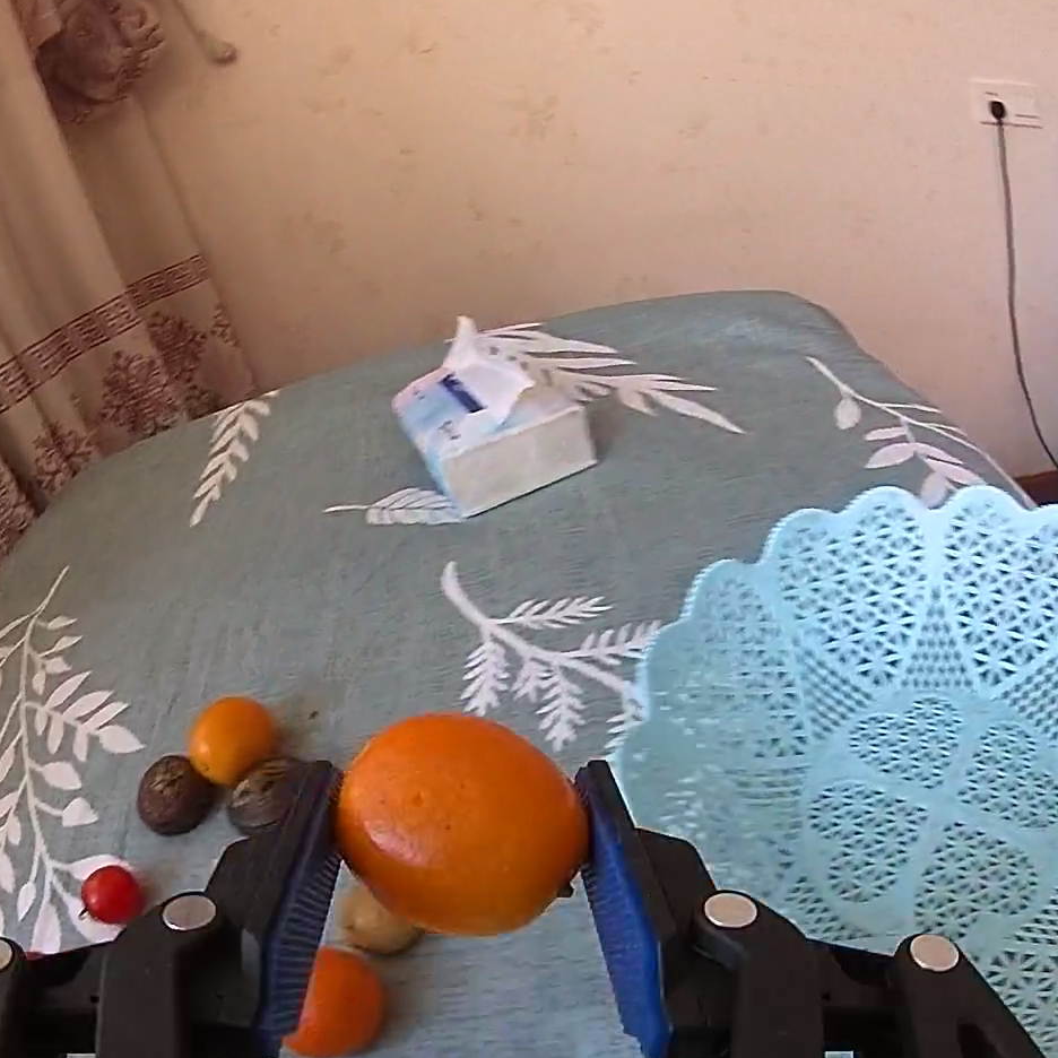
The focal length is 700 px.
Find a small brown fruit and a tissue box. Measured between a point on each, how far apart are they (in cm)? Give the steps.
Small brown fruit: at (363, 920), depth ≈ 21.1 cm
Tissue box: at (483, 460), depth ≈ 38.7 cm
Offset across the image ≈ 19.1 cm
Depth offset = 38.7 - 21.1 = 17.6 cm
Straight-line distance = √(offset across the image² + depth offset²) = √(19.1² + 17.6²) = 26.0 cm
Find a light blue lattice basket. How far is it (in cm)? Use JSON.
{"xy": [972, 726], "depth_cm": 19.8}
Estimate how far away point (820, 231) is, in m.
0.957
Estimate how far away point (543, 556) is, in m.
0.356
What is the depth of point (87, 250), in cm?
72.9
